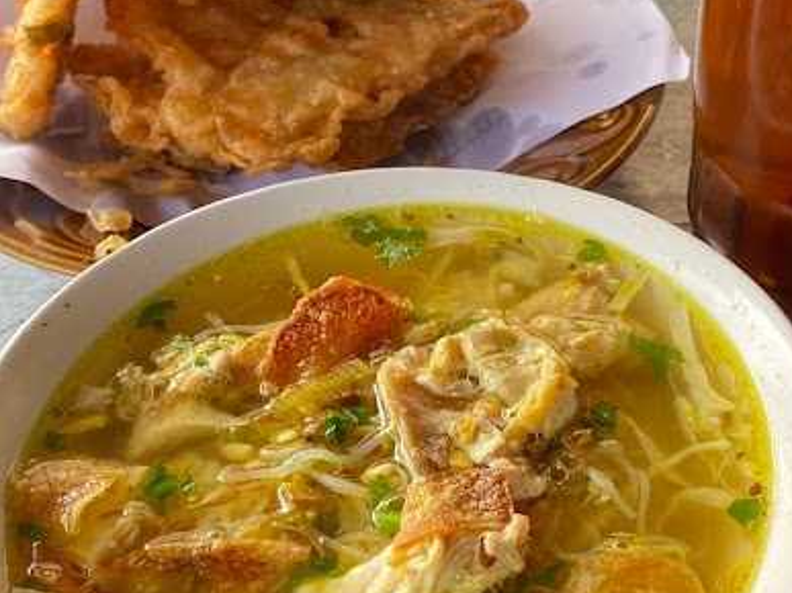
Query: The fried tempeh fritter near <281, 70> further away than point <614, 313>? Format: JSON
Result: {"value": true}
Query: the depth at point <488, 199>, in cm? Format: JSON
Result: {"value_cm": 43.8}
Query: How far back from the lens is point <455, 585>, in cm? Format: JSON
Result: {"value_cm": 36.8}
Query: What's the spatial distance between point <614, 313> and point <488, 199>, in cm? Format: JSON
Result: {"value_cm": 4.3}
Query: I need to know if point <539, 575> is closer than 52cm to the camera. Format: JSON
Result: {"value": true}
